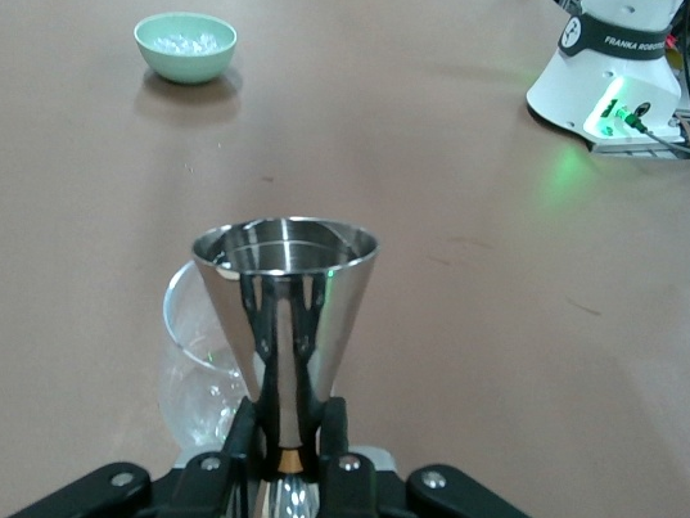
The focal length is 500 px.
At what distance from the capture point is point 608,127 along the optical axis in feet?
2.297

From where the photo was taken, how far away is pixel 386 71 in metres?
0.788

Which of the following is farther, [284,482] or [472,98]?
[472,98]

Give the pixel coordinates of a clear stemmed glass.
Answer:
(193, 368)

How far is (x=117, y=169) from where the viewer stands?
1.723ft

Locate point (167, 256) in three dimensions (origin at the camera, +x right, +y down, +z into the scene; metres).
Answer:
(-0.163, -0.002, 0.449)

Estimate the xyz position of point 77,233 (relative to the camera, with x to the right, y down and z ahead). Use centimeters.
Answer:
(-25.0, -2.4, 45.3)

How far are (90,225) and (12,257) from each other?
2.80 inches

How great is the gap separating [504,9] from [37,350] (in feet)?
3.619

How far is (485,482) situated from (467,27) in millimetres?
878

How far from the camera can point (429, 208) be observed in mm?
556

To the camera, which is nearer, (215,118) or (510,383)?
(510,383)

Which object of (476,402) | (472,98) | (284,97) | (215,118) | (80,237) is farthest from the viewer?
(472,98)

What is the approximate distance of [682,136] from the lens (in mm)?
742

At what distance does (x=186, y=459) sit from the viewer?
0.133 metres

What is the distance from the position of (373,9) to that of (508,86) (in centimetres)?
33.6

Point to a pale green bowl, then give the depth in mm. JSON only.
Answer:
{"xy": [185, 66], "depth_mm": 625}

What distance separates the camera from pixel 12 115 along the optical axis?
56.6 cm

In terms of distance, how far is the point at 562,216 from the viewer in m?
0.583

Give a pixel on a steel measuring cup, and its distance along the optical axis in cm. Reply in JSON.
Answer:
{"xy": [287, 292], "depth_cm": 10.3}
